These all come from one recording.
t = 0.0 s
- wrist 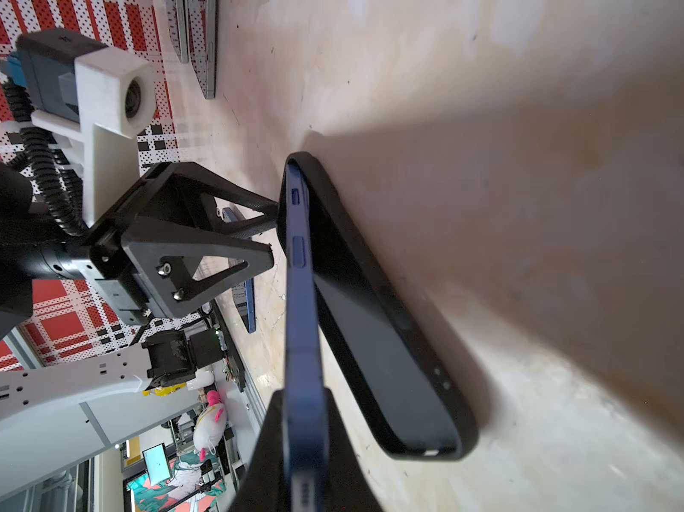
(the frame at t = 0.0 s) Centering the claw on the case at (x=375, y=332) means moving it 33 mm right and 2 mm up.
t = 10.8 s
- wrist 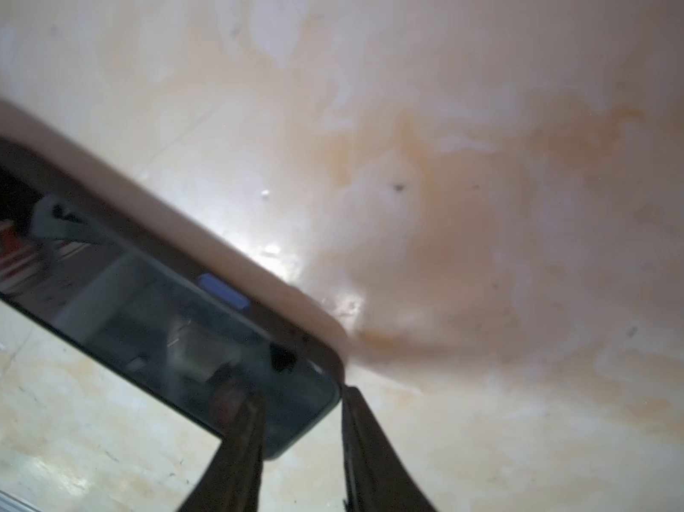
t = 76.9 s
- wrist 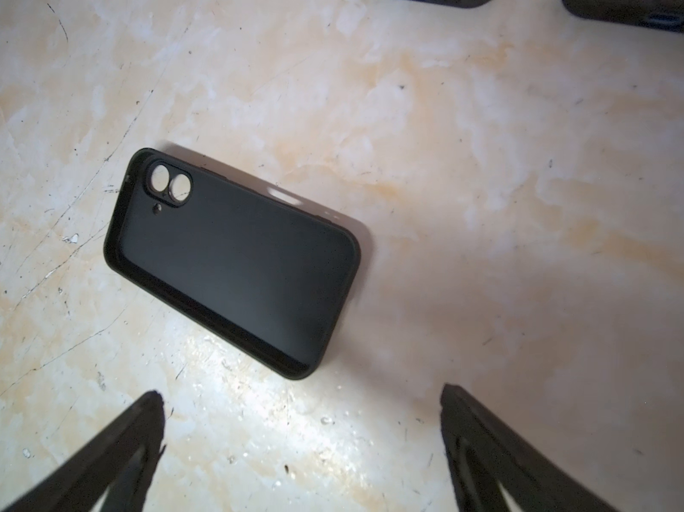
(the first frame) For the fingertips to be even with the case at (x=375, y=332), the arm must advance 34 mm.
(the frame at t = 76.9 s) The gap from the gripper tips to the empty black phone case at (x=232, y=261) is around 87 mm.
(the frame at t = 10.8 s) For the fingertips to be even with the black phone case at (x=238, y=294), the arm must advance 22 mm.
